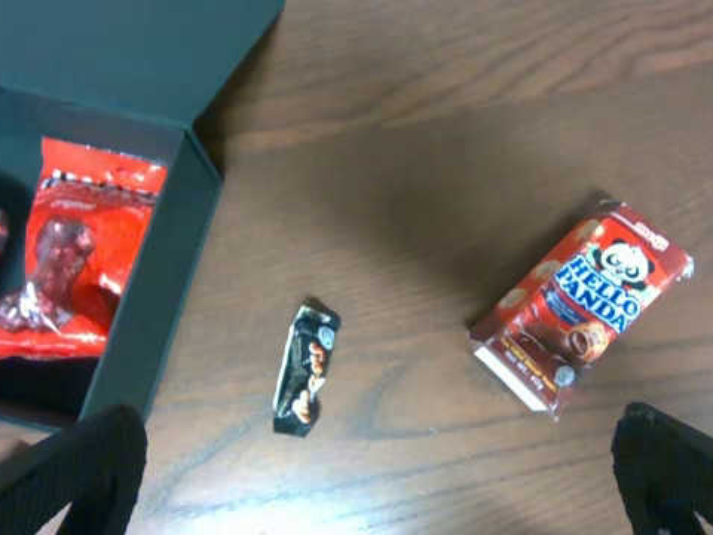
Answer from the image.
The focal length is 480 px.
The z-distance from the camera to pixel column 694, row 119 is 38.6 centimeters.
Of pixel column 615, row 76 and pixel column 192, row 482, the one sitting further away is pixel column 615, row 76.
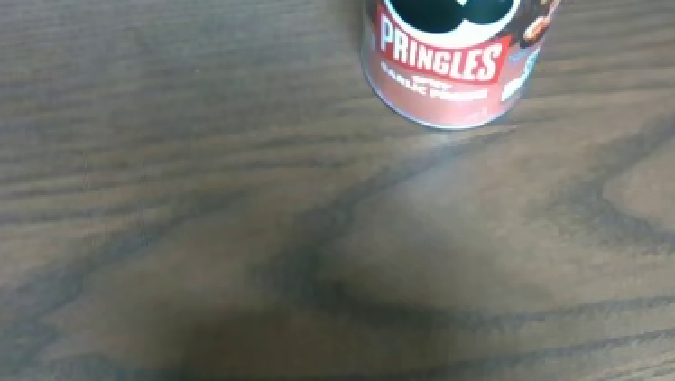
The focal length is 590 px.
The z-distance from the camera to pixel column 120, row 186 is 21.9 centimeters.
Of pixel column 120, row 26 and pixel column 118, row 369, the one sitting further away is pixel column 120, row 26.
